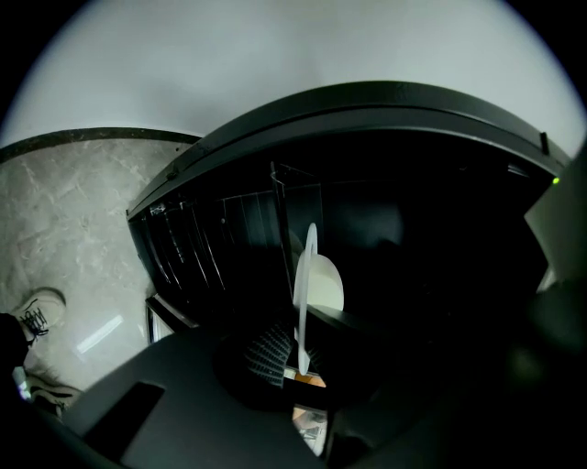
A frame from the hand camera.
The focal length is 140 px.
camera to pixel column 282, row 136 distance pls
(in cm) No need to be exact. Somewhere near 7 centimeters.
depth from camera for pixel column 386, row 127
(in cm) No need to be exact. 5 centimeters, roughly.
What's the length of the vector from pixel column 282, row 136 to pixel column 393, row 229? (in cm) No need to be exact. Approximately 38 centimeters.
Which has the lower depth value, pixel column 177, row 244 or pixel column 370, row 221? Pixel column 370, row 221 is nearer.
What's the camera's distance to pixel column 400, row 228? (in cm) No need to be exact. The depth is 32 centimeters.
